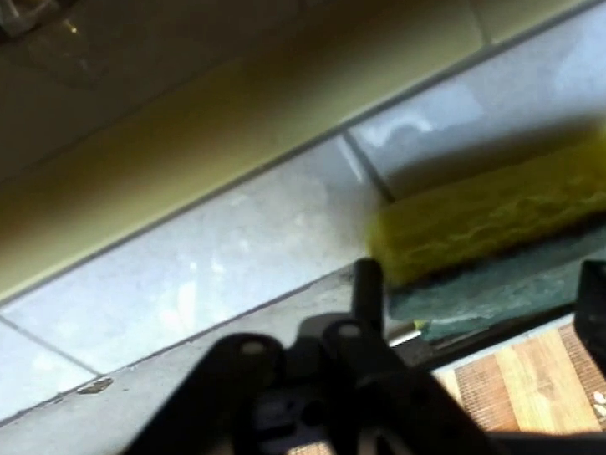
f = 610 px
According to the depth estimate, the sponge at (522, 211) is 0.14 m from the camera.
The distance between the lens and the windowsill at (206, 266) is 0.17 m.
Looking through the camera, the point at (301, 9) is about 0.14 m away.
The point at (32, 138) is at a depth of 0.18 m.
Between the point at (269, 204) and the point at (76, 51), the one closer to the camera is the point at (269, 204).
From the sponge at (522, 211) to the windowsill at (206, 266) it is 0.08 m.
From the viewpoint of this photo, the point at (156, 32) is 0.18 m away.
